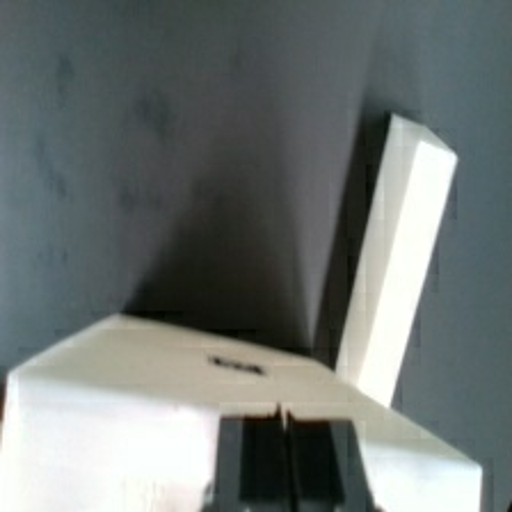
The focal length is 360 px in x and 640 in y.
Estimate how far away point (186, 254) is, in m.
0.204
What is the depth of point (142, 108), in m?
0.181
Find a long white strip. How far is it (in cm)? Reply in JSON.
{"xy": [417, 172], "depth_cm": 17.5}
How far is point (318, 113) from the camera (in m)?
0.192
